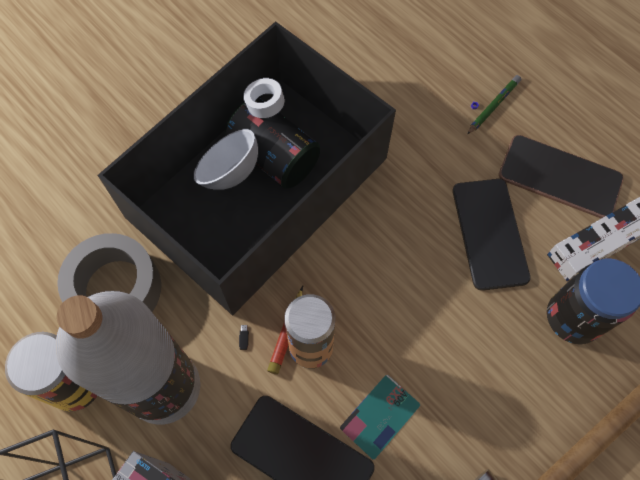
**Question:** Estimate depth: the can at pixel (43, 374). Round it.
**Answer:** Around 68 cm

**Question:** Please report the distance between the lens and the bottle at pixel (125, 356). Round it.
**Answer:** Around 55 cm

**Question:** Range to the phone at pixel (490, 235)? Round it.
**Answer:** Around 86 cm

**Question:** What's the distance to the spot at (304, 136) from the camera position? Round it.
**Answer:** Around 85 cm

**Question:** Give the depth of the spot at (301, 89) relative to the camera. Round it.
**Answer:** Around 93 cm

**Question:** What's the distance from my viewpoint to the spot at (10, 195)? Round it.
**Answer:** Around 89 cm

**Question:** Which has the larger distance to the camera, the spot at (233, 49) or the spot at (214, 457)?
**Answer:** The spot at (233, 49)

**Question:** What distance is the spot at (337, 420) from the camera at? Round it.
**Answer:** Around 78 cm

